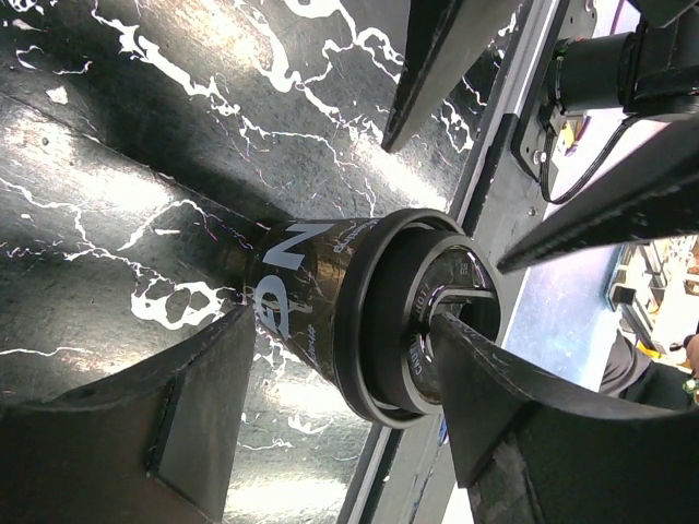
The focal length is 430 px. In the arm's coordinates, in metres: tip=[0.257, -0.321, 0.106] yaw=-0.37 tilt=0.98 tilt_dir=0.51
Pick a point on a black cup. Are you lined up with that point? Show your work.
Black cup: pixel (339, 288)
Going straight down, the gripper lands at: (345, 321)
Offset right in the image ≈ 0.001 m
Offset up in the image ≈ 0.011 m
Image right, in the arm's axes = (cos(yaw), sin(yaw)) = (cos(-0.37), sin(-0.37)) = (0.932, -0.362)
Image up, in the arm's axes = (-sin(yaw), cos(yaw)) = (0.362, 0.932)
Move = offset right × image right + offset up × image up = 0.001 × (0.932, -0.362) + 0.011 × (0.362, 0.932) = (0.005, 0.010) m
New position = tip + move = (0.257, -0.321) + (0.005, 0.010) = (0.262, -0.311) m
Length of the move = √(0.005² + 0.010²) = 0.011 m
Lined up (within 0.02 m)? 0.011 < 0.02, so yes
